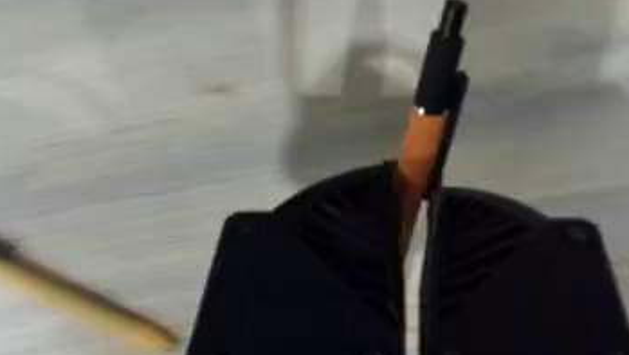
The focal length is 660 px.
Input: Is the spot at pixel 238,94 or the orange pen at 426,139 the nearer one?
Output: orange pen at 426,139
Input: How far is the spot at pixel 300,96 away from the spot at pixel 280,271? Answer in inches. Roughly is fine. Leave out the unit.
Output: 5
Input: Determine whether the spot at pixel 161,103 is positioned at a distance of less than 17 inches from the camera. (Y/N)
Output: Y
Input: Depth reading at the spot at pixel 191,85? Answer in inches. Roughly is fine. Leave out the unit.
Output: 11
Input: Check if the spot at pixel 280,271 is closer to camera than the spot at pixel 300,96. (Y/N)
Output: Y
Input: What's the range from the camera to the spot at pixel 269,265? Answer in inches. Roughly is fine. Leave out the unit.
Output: 6
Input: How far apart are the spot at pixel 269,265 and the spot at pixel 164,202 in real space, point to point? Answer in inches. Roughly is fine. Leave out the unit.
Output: 6
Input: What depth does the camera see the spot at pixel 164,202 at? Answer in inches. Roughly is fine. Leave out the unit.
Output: 12
